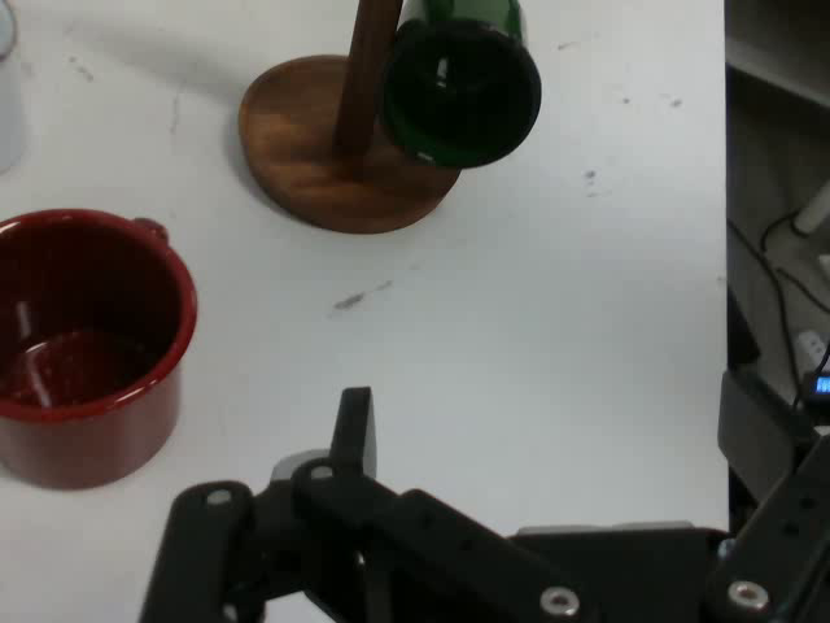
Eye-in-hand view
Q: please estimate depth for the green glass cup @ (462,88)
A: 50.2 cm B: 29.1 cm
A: A: 50.2 cm
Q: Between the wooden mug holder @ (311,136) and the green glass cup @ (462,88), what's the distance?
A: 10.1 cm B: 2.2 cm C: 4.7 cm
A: A: 10.1 cm
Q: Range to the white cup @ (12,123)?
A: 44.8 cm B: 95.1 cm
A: A: 44.8 cm
